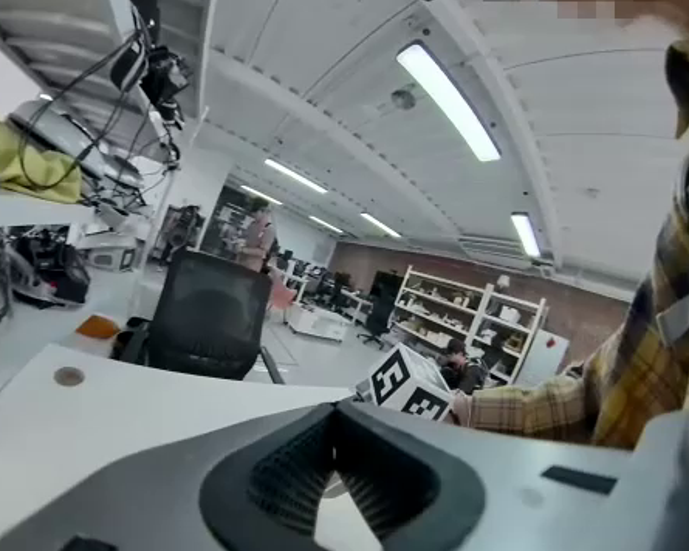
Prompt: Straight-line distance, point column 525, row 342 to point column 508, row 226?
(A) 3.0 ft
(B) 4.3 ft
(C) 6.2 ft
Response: C

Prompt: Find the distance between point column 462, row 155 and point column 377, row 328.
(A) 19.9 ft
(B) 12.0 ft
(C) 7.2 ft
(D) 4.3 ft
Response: B

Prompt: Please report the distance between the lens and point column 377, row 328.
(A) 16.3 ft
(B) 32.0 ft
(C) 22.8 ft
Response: A

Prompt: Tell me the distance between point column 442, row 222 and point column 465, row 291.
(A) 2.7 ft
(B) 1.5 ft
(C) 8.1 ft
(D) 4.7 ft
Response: D

